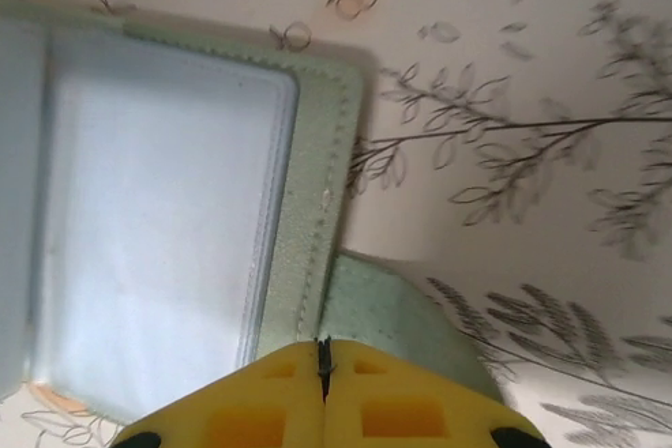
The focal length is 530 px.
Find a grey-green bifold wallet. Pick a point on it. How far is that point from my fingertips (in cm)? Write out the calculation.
Where the fingertips would meet: at (324, 368), depth ≈ 9.3 cm
Grey-green bifold wallet: at (112, 192), depth ≈ 12.7 cm
Ahead = object depth - fingertip depth = 12.7 - 9.3 = 3.4 cm
Right of the fingertips ≈ -5.0 cm
Down from the fingertips ≈ -2.9 cm
Distance = √(ahead² + right² + down²) = √(3.4² + (-5.0)² + (-2.9)²) = 6.7 cm
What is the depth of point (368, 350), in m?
0.084
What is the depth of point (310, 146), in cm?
11.3
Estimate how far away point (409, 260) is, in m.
0.114
